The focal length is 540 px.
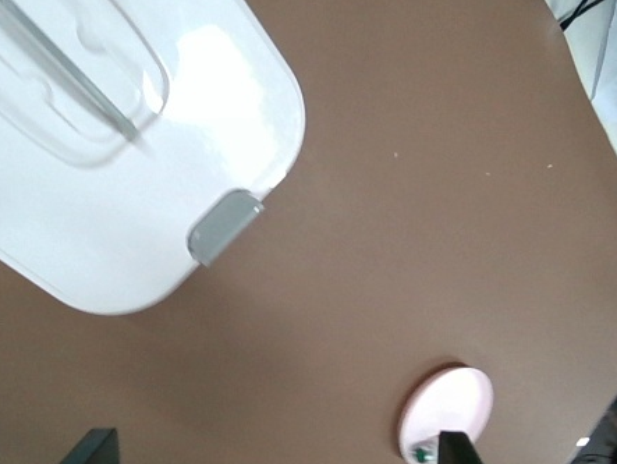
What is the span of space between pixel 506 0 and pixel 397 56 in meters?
0.17

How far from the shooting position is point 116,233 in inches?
14.70

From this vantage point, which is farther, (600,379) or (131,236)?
(600,379)

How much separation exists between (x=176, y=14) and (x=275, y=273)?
1.093 feet

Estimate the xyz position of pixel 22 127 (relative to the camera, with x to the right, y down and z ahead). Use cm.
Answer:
(-17.3, -6.3, 33.0)

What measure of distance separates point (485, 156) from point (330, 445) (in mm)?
452

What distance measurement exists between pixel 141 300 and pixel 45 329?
0.613 feet

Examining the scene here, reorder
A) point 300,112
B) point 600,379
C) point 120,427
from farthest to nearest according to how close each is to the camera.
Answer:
point 600,379 > point 120,427 > point 300,112

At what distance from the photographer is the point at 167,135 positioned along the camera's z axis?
0.37 metres

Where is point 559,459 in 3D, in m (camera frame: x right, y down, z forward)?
(0.511, 0.462, 1.068)

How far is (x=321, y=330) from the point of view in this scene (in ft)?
2.23

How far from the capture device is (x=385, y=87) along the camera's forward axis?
0.63 metres

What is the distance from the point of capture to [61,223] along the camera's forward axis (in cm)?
35.5

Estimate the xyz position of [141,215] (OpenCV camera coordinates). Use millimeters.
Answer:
(-117, -11, 379)

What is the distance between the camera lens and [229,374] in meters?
0.63

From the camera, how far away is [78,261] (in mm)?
367

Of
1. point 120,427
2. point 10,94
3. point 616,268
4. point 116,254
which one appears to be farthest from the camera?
point 616,268

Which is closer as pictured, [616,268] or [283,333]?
[283,333]

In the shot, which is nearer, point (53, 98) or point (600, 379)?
point (53, 98)

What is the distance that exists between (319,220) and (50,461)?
0.39m

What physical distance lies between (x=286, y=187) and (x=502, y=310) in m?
0.44

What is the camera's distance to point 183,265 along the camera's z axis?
15.89 inches

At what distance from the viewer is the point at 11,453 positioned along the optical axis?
535 millimetres
